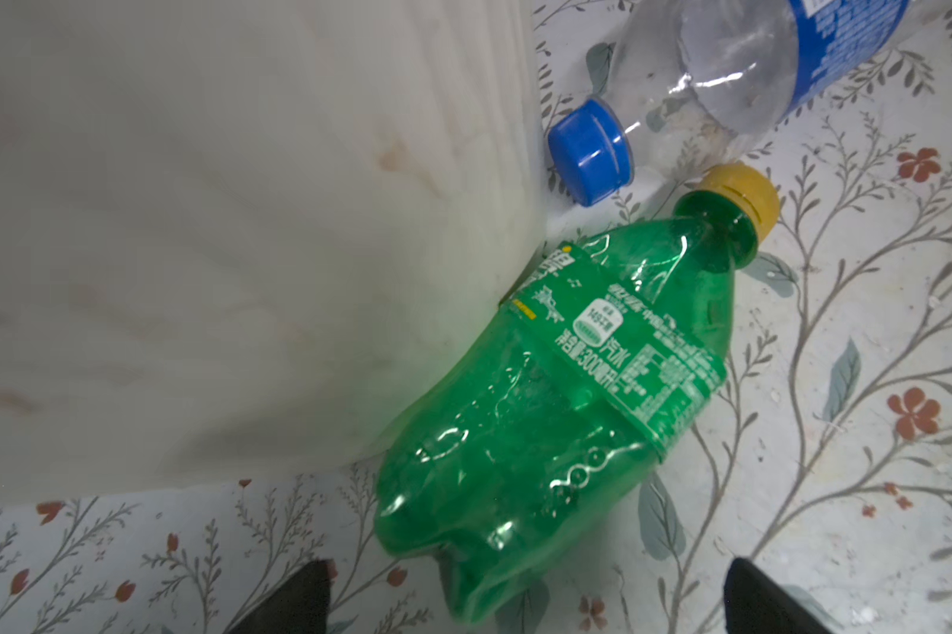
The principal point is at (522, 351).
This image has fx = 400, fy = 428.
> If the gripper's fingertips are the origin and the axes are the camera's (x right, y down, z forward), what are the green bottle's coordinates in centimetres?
[2.0, -4.6, 2.3]
